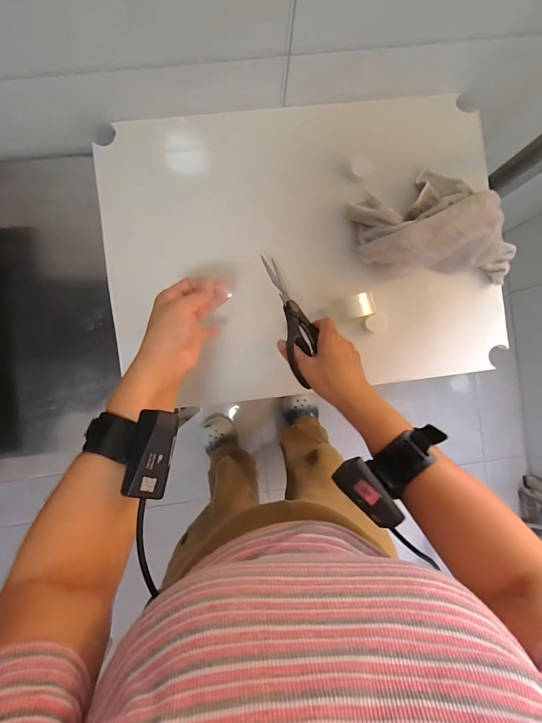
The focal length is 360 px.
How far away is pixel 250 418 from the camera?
126.4 cm

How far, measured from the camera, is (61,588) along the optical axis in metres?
0.267

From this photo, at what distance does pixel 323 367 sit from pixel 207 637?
0.826 feet

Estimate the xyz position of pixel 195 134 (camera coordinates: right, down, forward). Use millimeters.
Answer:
(-114, -345, 547)

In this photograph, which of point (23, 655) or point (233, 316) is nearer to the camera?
point (23, 655)

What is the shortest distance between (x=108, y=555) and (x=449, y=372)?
1.743 feet

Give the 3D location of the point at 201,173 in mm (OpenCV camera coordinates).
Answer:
(-109, -296, 567)

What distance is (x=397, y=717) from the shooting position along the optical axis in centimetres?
17.0

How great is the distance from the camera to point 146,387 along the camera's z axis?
0.330 meters

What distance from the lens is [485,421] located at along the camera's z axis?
4.588ft

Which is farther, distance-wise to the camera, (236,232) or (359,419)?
(236,232)

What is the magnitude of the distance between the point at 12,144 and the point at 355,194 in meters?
0.517

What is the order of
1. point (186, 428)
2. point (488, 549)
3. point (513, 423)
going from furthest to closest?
point (513, 423)
point (186, 428)
point (488, 549)

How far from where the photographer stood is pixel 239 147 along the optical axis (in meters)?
0.565

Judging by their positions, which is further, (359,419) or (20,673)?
(359,419)

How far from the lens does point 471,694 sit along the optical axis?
0.177 metres

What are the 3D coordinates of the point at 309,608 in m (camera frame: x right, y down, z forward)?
(0.024, 0.151, 0.220)

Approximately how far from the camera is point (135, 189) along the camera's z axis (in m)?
0.528

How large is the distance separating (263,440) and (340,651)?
1.080m

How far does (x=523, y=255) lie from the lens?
118.3 cm

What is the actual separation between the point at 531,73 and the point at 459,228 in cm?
34.4

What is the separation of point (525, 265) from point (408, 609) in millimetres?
1317

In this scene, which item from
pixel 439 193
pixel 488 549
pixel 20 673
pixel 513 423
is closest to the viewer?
pixel 20 673
